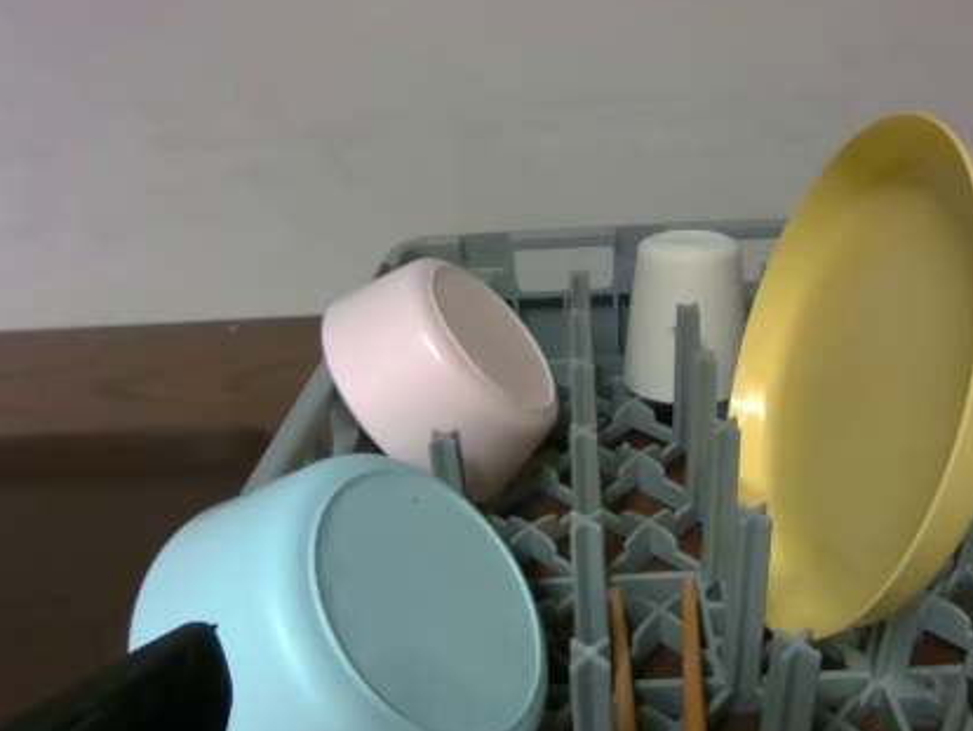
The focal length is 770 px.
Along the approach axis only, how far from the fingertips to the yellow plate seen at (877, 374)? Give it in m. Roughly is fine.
Roughly 0.20 m ahead of the tips.
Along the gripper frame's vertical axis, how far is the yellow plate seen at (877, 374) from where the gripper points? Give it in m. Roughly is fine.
Move the gripper 0.04 m down.
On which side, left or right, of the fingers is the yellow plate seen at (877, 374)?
Should be right.
